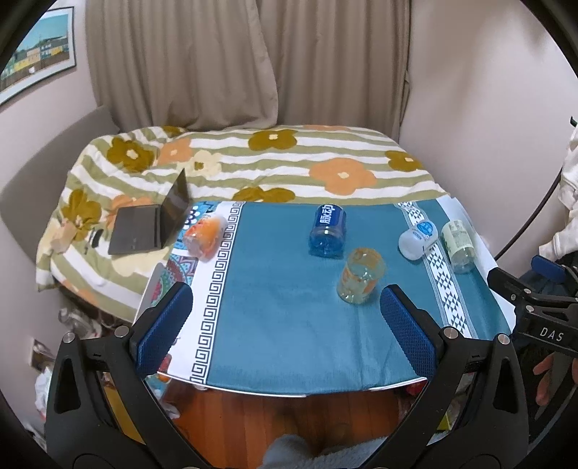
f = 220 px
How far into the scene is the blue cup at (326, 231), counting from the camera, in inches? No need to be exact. 15 inches.
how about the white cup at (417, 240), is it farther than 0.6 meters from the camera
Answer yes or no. No.
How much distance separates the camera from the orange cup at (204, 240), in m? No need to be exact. Estimated at 0.38 meters.
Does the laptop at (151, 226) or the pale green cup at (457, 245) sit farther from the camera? The laptop is farther.
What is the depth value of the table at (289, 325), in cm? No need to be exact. That's 32 centimeters.
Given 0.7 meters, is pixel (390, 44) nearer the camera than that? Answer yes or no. No.
